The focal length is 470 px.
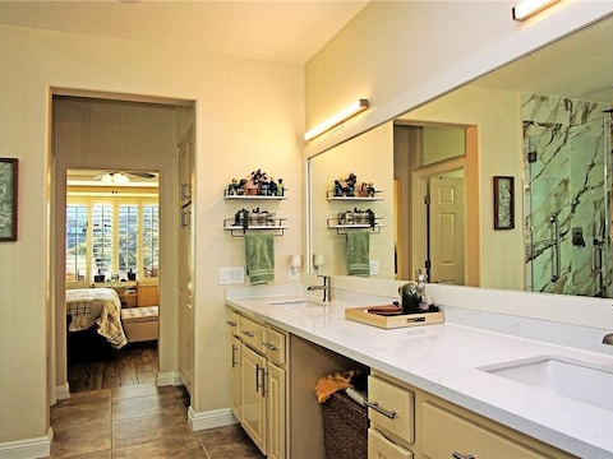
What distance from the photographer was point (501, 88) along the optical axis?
74.5 inches

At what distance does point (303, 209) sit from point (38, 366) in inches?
81.4

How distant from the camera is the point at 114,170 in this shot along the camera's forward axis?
4.44 meters

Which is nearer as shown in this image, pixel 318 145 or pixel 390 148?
pixel 390 148

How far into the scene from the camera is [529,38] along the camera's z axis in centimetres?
170

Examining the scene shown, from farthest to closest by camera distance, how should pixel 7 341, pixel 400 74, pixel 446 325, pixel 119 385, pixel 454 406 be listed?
pixel 119 385, pixel 7 341, pixel 400 74, pixel 446 325, pixel 454 406

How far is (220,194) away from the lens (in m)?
3.43

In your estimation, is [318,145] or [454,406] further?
[318,145]

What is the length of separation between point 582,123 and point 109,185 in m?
9.03

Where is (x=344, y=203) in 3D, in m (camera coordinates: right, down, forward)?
(0.26, -0.18, 3.23)

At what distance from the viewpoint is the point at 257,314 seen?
2.70 m

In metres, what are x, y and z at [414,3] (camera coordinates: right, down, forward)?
(0.55, -1.16, 2.39)

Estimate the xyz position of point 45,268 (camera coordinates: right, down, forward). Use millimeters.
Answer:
(-1691, 252, 3065)

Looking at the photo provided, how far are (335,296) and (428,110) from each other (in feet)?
4.89

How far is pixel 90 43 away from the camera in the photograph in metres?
3.16

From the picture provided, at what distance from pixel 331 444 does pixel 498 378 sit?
125cm

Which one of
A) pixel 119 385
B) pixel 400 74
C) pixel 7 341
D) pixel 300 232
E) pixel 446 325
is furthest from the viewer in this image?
pixel 119 385

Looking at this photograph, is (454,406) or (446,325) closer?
(454,406)

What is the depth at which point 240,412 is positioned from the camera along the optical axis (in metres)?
3.06

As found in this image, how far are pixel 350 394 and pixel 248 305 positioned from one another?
111 centimetres

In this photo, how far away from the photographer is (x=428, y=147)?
2.36 meters

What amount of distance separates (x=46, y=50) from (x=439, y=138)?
258 cm

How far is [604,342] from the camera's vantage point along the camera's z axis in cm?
126
